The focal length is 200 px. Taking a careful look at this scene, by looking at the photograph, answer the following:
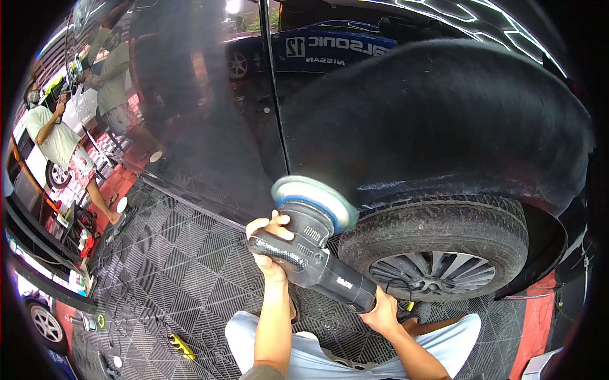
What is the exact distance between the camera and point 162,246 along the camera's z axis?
985 mm

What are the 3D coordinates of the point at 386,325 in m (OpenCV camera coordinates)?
(0.177, 0.275, 0.323)

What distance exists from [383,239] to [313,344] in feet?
1.105

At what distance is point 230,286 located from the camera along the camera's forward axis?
0.845m

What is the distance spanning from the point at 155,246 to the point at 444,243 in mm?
1455

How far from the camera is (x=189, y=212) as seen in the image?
3.640ft

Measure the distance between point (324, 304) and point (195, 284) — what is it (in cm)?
67.6

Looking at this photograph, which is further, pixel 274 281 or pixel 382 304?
pixel 382 304

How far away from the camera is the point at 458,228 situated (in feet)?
0.932

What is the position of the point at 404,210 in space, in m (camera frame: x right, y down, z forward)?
(0.211, 0.027, 0.370)

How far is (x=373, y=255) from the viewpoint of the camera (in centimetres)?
46.1

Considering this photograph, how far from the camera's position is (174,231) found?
1.037m

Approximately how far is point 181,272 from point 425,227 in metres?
1.145

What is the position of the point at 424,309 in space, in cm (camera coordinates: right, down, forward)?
(55.5, 51.7, 65.6)

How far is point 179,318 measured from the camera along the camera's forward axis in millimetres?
741

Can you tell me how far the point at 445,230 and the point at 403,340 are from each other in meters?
0.248

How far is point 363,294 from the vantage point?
32.4 centimetres

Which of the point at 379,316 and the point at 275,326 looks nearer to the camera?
the point at 275,326

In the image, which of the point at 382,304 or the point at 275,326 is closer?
the point at 275,326

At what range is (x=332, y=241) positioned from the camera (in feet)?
2.039

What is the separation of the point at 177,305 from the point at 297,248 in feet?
3.276
